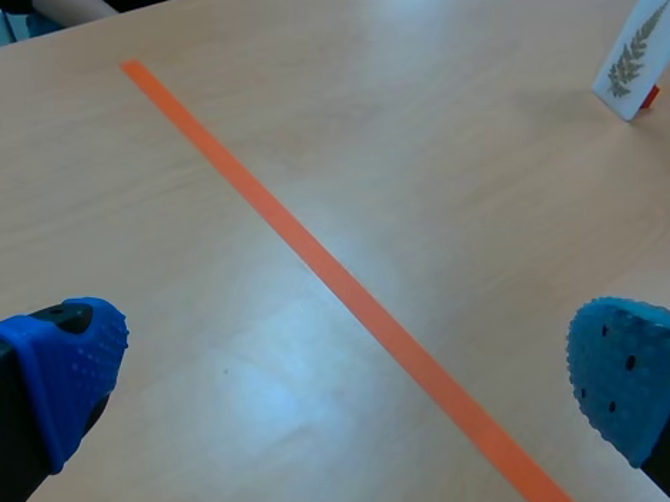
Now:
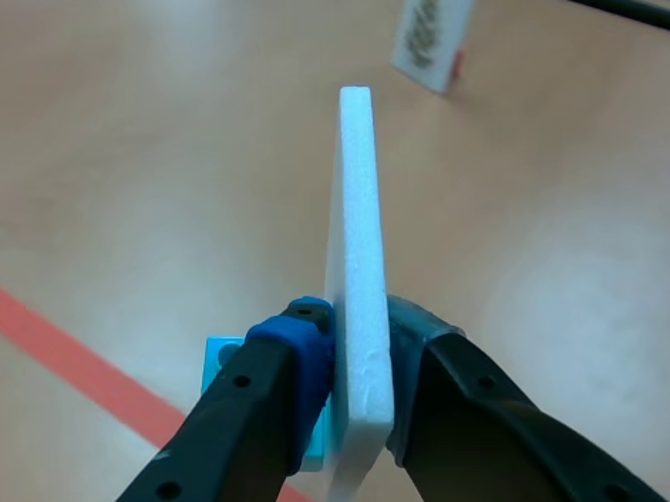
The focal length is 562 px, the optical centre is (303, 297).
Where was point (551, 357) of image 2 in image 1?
hidden
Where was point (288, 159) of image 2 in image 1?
[482, 147]
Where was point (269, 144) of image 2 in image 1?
[469, 133]
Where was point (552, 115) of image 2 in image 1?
out of view
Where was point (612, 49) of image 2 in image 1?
out of view
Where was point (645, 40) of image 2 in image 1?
out of view
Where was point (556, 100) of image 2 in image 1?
out of view
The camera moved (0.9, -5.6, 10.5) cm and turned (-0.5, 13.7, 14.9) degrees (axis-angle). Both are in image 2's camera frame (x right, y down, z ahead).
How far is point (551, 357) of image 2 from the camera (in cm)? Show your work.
In image 1: hidden, so can't triangulate
Depth by eye ≈ 29.2 cm
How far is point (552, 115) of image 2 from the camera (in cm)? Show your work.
In image 1: out of view, so can't triangulate
Depth by eye ≈ 42.2 cm
